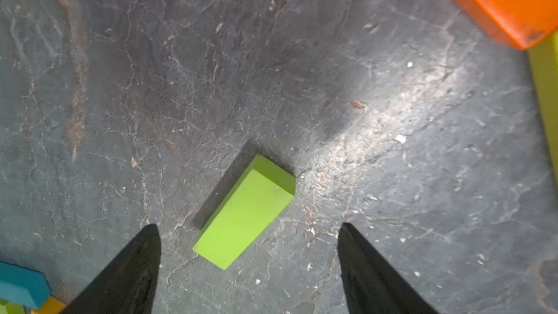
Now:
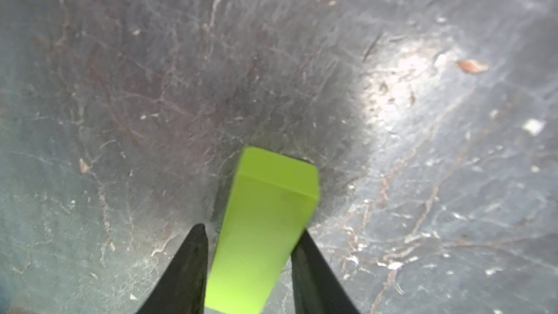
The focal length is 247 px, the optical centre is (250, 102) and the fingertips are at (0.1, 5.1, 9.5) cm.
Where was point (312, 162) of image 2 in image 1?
[276, 161]
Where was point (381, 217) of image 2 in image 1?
[324, 198]
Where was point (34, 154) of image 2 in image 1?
[103, 155]
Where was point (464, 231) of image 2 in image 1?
[378, 208]
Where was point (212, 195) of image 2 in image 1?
[215, 183]
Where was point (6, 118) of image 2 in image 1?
[88, 131]
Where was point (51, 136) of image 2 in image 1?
[115, 142]
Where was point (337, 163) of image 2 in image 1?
[291, 161]
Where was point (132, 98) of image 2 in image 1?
[167, 119]
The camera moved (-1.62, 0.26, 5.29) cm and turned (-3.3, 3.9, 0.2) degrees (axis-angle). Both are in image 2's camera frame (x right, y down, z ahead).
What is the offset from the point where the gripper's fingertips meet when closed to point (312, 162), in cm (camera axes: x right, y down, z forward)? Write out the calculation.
Same point in image 1: (276, 161)
Lens distortion: small
Without the rotation = (276, 161) rotated by (3.3, -3.9, -0.2) degrees = (259, 146)
Disparity in x = 259 - 312 = -53 px
Pixels from centre = 259 - 250 = 9 px
Depth = (focal length * move right - pixels from centre * move ahead) / disparity = (247 * (-1.62) - 9 * 5.29) / (-53) = (-400.14 - 47.61) / (-53) = -447.75 / (-53) = 8.4 cm
Right of the camera: about 2.1 cm
Down from the camera: about 1.9 cm
Offset = (right, down, depth) - fingertips = (2.1, 1.9, 8.4) - (0.1, 5.1, 9.5) = (2.0, -3.2, -1.1) cm
Between the fingers? no
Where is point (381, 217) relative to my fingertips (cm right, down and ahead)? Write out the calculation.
Same point in image 1: (324, 198)
Lens distortion: small
Without the rotation = (324, 198) rotated by (3.3, -3.9, -0.2) degrees = (305, 180)
Disparity in x = 305 - 381 = -76 px
Pixels from centre = 305 - 250 = 55 px
Depth = (focal length * move right - pixels from centre * move ahead) / disparity = (247 * (-1.62) - 55 * 5.29) / (-76) = (-400.14 - 290.95) / (-76) = -691.09 / (-76) = 9.1 cm
Right of the camera: about 4.8 cm
Down from the camera: about 3.9 cm
Offset = (right, down, depth) - fingertips = (4.8, 3.9, 9.1) - (0.1, 5.1, 9.5) = (4.7, -1.2, -0.4) cm
Between the fingers? maybe
